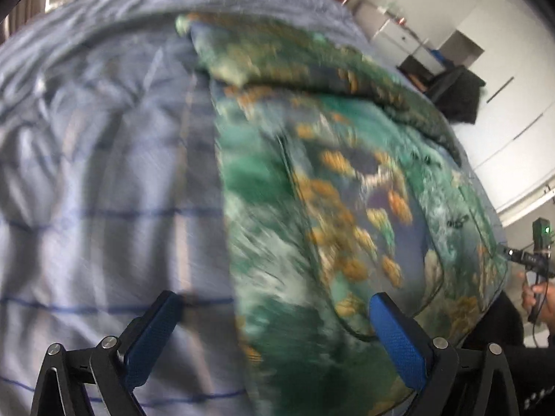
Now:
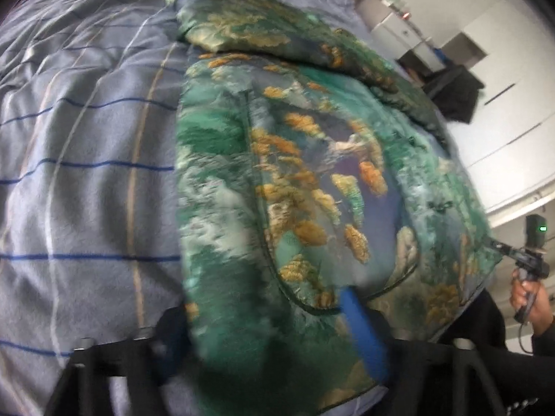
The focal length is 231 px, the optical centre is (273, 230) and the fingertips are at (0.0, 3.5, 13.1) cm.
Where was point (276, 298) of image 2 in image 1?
[334, 333]
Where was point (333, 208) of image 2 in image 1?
[371, 244]
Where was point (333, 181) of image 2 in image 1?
[368, 217]
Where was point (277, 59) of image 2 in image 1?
[298, 90]
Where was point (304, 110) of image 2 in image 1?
[335, 147]
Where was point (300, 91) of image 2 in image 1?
[328, 126]
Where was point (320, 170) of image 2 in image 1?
[356, 208]
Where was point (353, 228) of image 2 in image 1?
[388, 259]
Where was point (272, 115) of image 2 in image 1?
[308, 156]
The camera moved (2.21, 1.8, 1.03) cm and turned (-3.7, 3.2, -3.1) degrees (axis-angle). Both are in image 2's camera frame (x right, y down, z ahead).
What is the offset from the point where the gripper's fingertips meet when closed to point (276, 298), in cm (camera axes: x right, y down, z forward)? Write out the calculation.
Match in image 1: (334, 333)
Lens distortion: too large to triangulate
Depth by eye ≈ 11.3 cm
Right of the camera = (x - centre x) × depth / focal length = (276 - 273) × 11.3 / 231 = 0.1 cm
Down from the camera = (y - centre y) × depth / focal length = (298 - 230) × 11.3 / 231 = 3.3 cm
Offset = (right, down, depth) - fingertips = (0.1, 3.3, 11.3) - (0.0, 3.5, 13.1) = (0.1, -0.2, -1.8) cm
Between the fingers? yes
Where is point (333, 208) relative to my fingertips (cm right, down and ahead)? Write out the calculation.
Match in image 1: (371, 244)
Lens distortion: small
With the camera's turn undone = (371, 244) rotated by (3.7, -3.2, 3.1) degrees = (355, 234)
Shift in y = 234 - 208 = 26 px
Pixels from centre = 234 - 230 = 4 px
Depth = (focal length × move down - pixels from centre × move ahead) / shift = (231 × 1.8 - 4 × 1.03) / 26 = (415.8 - 4.12) / 26 = 411.68 / 26 = 15.8 cm
Right of the camera ≈ 4.3 cm
Down from the camera ≈ -1.5 cm
Offset = (right, down, depth) - fingertips = (4.3, -1.5, 15.8) - (0.0, 3.5, 13.1) = (4.3, -5.0, 2.7) cm
Between the fingers? no
